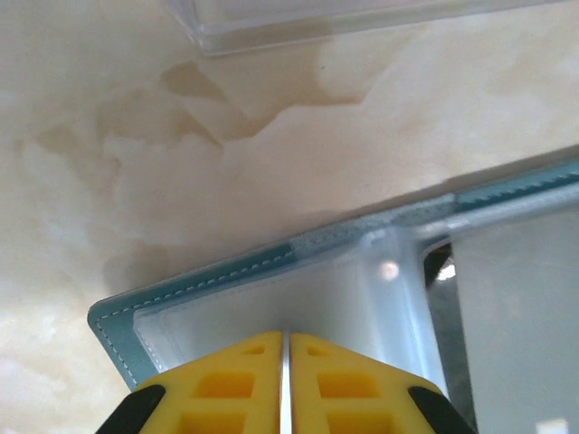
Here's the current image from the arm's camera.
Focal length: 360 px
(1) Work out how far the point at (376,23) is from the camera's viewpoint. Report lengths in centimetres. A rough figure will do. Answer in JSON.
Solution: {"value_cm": 8}
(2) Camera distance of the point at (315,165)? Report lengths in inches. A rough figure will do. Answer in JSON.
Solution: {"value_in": 3}
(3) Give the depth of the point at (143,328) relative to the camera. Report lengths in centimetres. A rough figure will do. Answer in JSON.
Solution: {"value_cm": 9}
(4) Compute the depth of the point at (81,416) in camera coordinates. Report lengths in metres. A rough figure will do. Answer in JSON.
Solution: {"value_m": 0.13}
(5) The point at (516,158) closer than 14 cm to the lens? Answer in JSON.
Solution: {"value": true}
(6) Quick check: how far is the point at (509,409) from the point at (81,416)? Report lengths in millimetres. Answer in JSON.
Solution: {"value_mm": 142}
